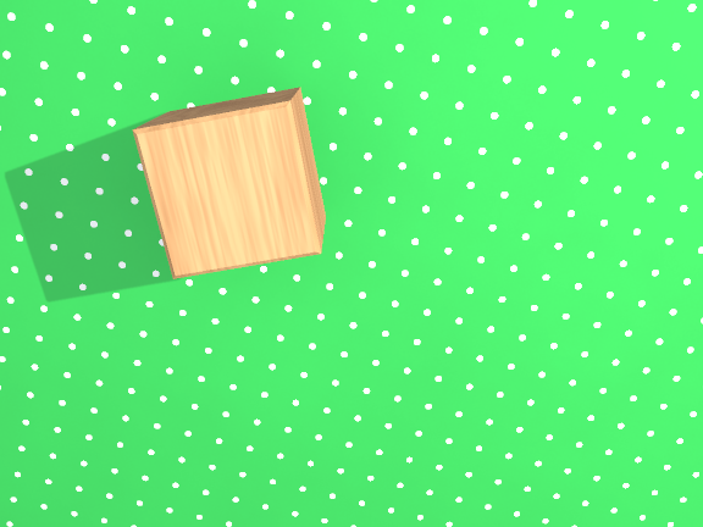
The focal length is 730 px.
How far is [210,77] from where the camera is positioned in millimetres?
240

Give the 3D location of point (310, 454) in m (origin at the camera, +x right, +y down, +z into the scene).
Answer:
(-0.016, 0.075, 0.286)

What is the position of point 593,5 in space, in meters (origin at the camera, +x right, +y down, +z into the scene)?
(0.077, -0.082, 0.232)

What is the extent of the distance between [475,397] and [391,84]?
0.397 feet

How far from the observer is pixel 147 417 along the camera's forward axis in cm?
28.0

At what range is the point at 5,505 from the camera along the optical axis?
29.3 centimetres

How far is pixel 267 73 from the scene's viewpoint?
239 millimetres

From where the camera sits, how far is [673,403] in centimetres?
27.8

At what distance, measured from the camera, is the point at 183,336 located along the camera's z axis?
10.60 inches

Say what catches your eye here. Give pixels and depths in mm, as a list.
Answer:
- block (233,183): 205 mm

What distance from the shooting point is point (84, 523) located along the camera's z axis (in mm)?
296

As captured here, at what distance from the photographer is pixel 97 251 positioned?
0.259m

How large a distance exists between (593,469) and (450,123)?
14.9 centimetres
